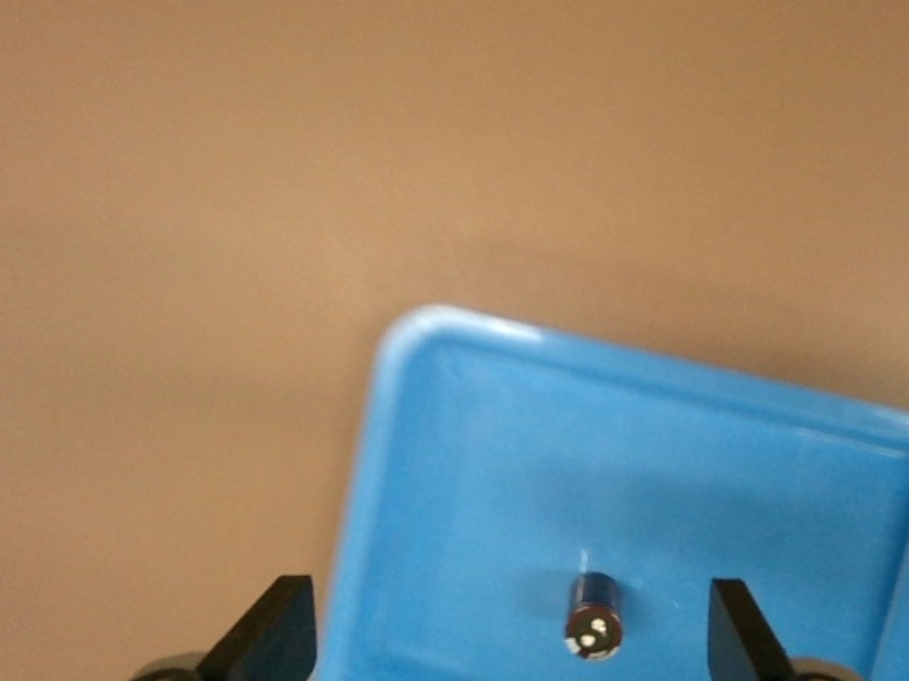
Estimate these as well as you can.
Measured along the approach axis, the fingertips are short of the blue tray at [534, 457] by 8in.
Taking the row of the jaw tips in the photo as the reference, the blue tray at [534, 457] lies above it.
